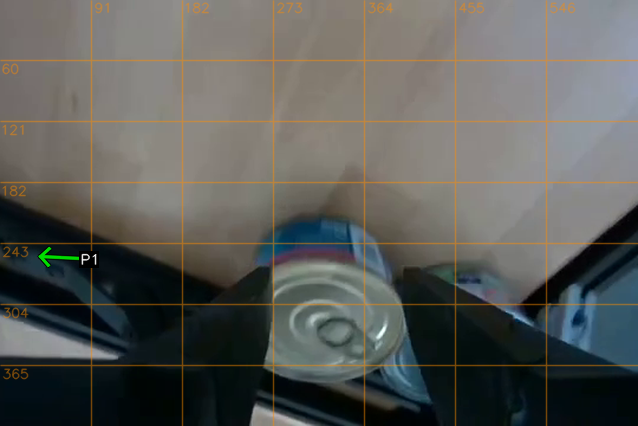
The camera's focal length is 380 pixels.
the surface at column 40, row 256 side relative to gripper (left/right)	left
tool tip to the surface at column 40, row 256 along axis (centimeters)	10.0
